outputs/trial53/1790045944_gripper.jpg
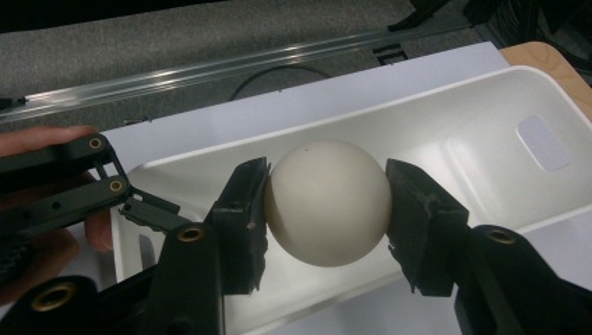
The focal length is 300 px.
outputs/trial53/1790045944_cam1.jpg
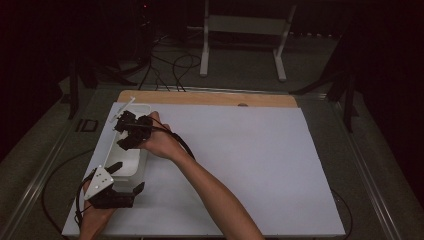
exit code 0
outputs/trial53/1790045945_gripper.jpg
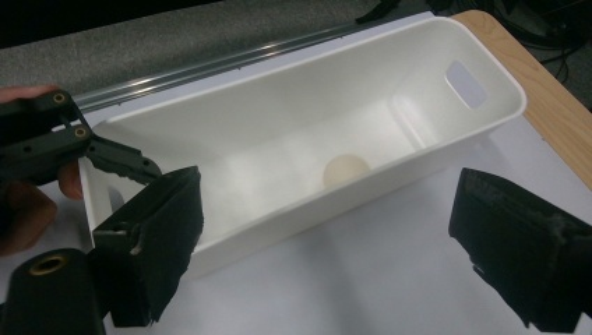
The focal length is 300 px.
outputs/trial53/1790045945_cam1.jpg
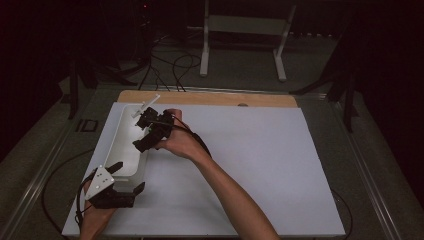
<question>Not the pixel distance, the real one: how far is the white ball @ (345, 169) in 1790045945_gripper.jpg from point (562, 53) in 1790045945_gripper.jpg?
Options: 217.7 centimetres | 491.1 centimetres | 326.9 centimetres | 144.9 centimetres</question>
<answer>144.9 centimetres</answer>
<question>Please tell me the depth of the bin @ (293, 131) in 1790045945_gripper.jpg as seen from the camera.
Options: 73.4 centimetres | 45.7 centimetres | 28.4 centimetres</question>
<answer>28.4 centimetres</answer>
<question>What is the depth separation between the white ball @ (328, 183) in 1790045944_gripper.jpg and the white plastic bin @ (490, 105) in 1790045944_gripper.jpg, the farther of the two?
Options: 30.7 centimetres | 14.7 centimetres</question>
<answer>14.7 centimetres</answer>
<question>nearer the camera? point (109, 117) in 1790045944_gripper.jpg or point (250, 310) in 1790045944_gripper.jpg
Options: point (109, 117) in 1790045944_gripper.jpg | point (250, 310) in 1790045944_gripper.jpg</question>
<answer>point (250, 310) in 1790045944_gripper.jpg</answer>
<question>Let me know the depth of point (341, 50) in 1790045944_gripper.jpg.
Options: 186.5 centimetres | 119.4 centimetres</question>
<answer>119.4 centimetres</answer>
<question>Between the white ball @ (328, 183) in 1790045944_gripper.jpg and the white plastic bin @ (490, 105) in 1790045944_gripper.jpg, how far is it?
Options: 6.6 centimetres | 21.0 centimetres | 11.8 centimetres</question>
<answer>21.0 centimetres</answer>
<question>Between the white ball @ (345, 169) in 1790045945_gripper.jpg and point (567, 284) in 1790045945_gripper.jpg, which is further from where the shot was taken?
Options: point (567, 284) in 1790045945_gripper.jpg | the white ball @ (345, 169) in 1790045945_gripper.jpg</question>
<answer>the white ball @ (345, 169) in 1790045945_gripper.jpg</answer>
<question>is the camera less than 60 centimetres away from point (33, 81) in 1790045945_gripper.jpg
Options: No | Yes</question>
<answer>No</answer>
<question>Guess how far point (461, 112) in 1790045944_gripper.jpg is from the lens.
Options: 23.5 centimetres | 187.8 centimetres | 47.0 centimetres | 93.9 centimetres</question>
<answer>23.5 centimetres</answer>
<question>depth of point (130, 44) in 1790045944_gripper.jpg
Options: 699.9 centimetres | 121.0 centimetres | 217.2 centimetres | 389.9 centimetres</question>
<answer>121.0 centimetres</answer>
